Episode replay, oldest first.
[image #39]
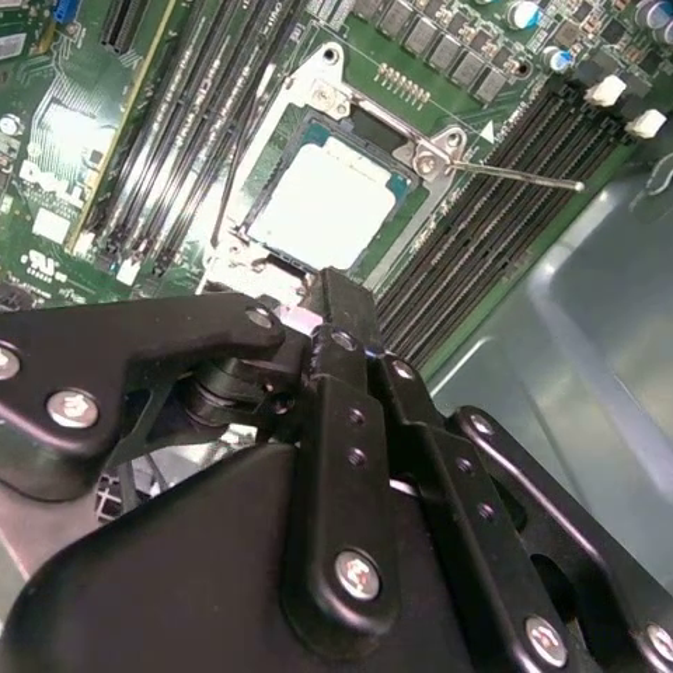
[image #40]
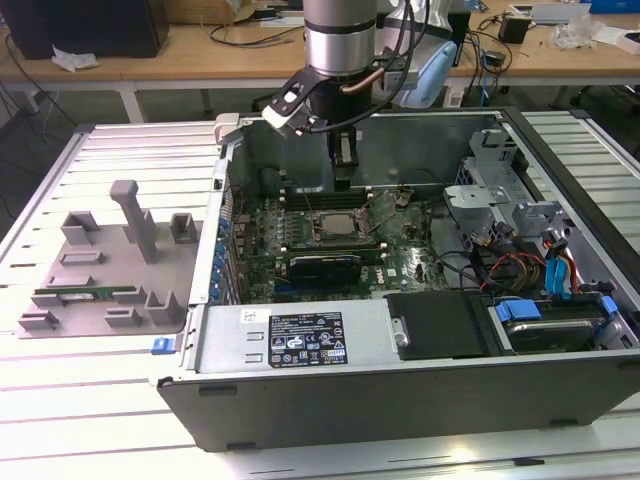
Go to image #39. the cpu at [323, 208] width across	4.4 centimetres
